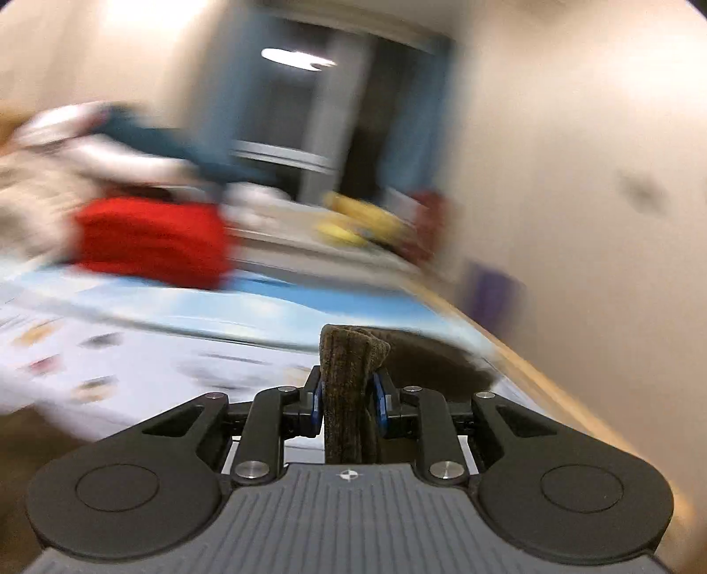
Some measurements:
Q: Of the two, the spot at [335, 66] and the spot at [247, 213], which is closest to the camera?
A: the spot at [247, 213]
Q: how far is it the spot at [335, 66] to the spot at [334, 161]
A: around 0.74 metres
Q: Estimate depth: the spot at [334, 161].
A: around 2.21 metres
Q: Depth to the spot at [365, 148], please.
A: around 2.19 metres
Q: is the spot at [504, 167] nearer to camera compared to the spot at [303, 35]
A: yes
